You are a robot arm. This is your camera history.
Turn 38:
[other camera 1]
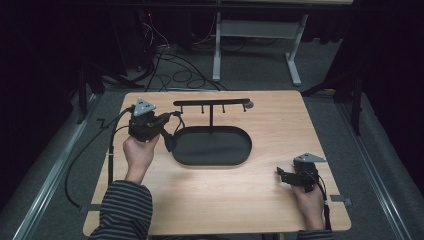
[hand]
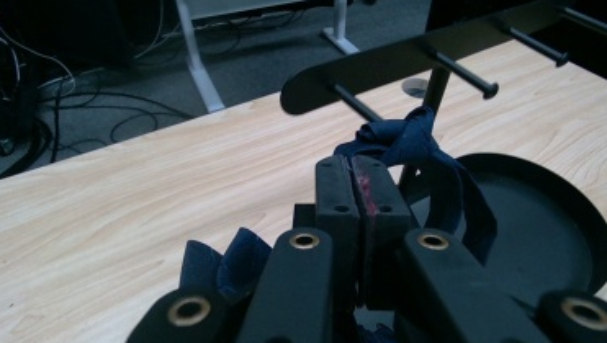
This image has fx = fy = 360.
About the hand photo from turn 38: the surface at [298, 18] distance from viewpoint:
2.05 meters
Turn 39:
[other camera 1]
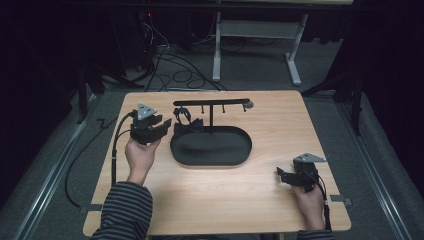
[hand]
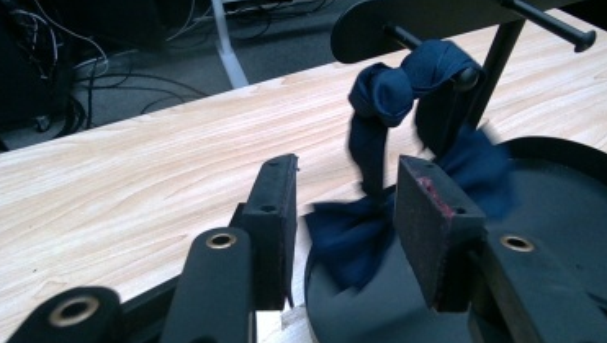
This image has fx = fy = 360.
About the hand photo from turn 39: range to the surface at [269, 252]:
0.08 meters
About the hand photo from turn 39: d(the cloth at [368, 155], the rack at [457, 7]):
0.07 meters
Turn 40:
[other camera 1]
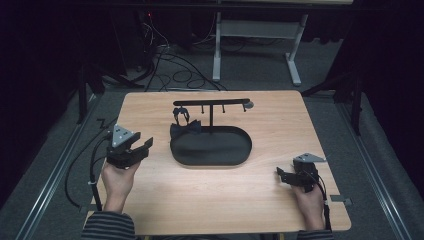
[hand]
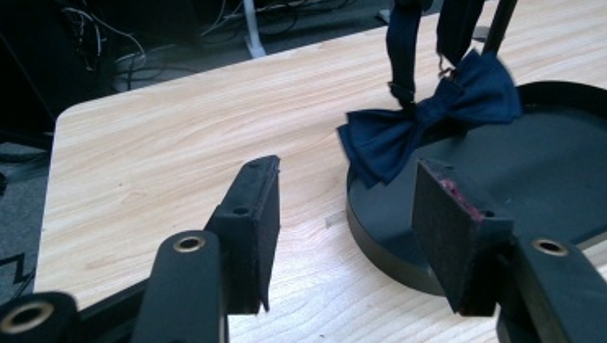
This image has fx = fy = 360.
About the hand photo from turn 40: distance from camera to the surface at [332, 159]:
0.34 meters
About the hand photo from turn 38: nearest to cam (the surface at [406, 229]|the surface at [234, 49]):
The surface at [406, 229]
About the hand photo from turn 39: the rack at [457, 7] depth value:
0.14 meters
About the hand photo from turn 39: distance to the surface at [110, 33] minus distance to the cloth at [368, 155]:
1.36 meters
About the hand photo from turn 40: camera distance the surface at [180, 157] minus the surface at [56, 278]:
0.08 meters
